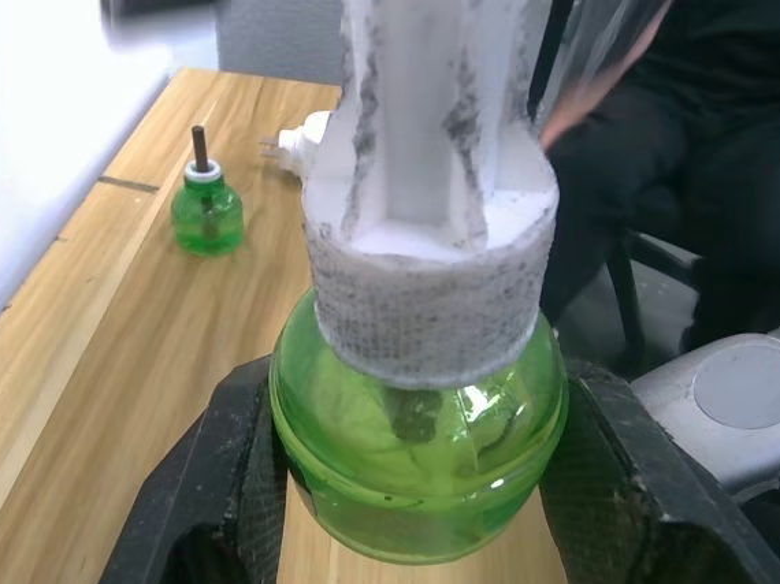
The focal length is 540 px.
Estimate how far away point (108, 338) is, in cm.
28.8
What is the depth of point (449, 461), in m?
0.066
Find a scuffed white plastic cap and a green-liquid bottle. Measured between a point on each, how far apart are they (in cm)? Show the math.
Scuffed white plastic cap: pixel (464, 263), depth ≈ 5.2 cm
Green-liquid bottle: pixel (364, 457), depth ≈ 6.7 cm
Offset across the image ≈ 2.4 cm
Depth offset = 6.7 − 5.2 = 1.5 cm
Distance = √(offset across the image² + depth offset²) = √(2.4² + 1.5²) = 2.8 cm
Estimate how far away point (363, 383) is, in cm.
6.3
